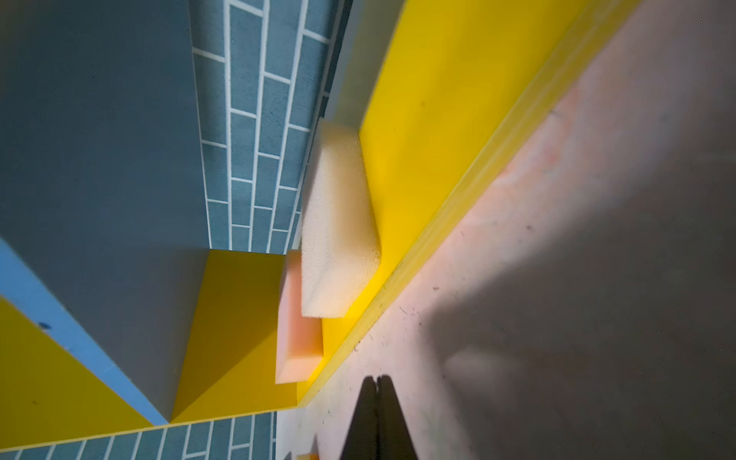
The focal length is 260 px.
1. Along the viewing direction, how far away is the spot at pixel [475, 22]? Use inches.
3.3
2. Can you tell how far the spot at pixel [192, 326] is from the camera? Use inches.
11.9
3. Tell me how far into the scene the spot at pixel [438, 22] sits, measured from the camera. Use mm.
102
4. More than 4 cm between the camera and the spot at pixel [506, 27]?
yes
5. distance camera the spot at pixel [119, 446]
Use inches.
19.5
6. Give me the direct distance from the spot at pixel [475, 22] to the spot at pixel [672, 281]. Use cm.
8.4
